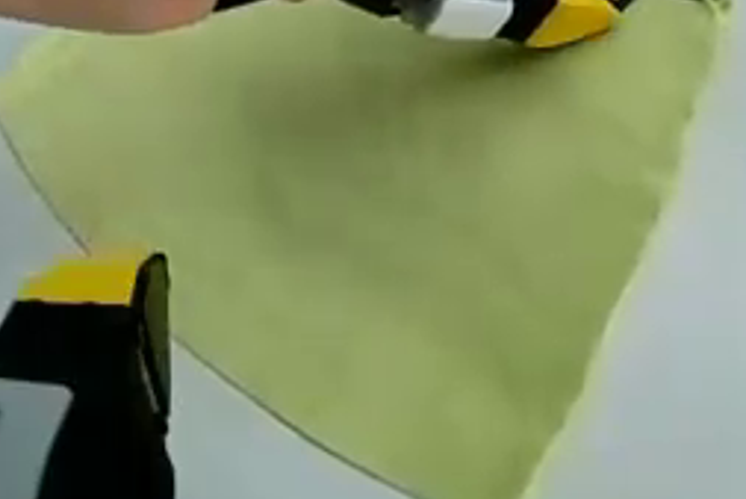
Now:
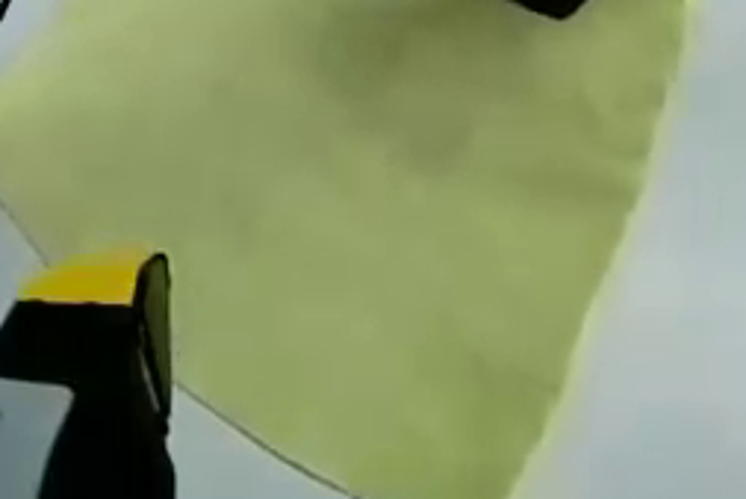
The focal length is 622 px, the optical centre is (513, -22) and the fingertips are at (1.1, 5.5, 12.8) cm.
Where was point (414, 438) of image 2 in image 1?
[436, 425]
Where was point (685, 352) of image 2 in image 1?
[701, 354]
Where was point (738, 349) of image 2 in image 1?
out of view
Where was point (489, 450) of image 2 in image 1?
[509, 439]
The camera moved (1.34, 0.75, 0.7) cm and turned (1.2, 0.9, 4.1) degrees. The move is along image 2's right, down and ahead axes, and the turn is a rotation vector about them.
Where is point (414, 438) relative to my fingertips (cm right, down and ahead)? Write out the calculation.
Same point in image 1: (436, 425)
Lens distortion: too large to triangulate
Estimated depth ≈ 14.4 cm
Right of the camera ≈ -2.9 cm
Down from the camera ≈ 13.4 cm
Offset = (right, down, depth) - fingertips = (-2.9, 13.4, 14.4) - (1.1, 5.5, 12.8) = (-4.0, 7.9, 1.6) cm
Would the fingertips close on that exact spot? no
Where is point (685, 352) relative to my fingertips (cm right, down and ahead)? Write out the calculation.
Same point in image 1: (701, 354)
Lens distortion: too large to triangulate
Estimated depth ≈ 15.6 cm
Right of the camera ≈ 5.1 cm
Down from the camera ≈ 11.1 cm
Offset = (right, down, depth) - fingertips = (5.1, 11.1, 15.6) - (1.1, 5.5, 12.8) = (4.0, 5.6, 2.8) cm
Would the fingertips close on that exact spot? no
